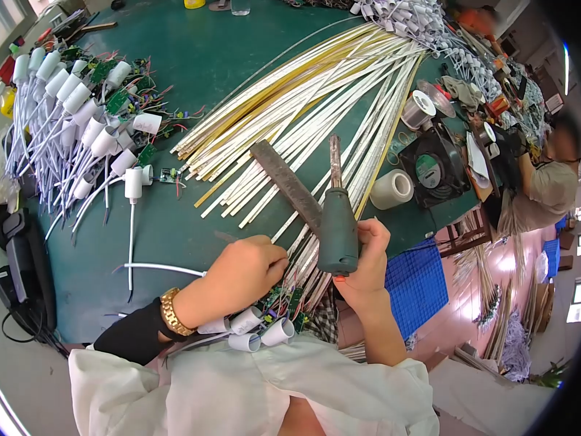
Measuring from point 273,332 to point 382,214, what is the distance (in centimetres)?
26.2

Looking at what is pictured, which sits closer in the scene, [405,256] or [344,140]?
[344,140]

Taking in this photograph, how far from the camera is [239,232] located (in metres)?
0.320

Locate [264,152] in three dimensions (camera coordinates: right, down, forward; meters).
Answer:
(-0.039, -0.100, 0.330)

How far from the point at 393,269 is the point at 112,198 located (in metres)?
0.964

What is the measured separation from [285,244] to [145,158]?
0.254 metres

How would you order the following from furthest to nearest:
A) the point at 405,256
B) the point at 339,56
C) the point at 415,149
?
the point at 405,256, the point at 339,56, the point at 415,149

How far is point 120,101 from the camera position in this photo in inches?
8.84

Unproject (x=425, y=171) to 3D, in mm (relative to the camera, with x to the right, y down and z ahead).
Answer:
(245, -79, 342)

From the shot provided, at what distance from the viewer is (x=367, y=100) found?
1.367 feet

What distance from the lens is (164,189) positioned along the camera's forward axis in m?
0.308

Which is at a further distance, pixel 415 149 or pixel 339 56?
pixel 339 56

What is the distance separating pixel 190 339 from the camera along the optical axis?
28.0cm

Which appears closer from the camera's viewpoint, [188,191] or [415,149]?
[188,191]

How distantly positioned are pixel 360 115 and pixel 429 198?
0.695 ft

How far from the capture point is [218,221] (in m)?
0.317

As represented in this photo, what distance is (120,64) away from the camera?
0.705 feet

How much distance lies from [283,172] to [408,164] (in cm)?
25.9

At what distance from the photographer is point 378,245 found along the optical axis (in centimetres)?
24.5

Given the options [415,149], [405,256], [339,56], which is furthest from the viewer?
[405,256]

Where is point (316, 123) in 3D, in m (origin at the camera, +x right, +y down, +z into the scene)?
(0.050, -0.170, 0.377)

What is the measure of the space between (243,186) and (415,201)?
1.052ft

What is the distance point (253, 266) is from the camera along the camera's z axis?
0.235 metres
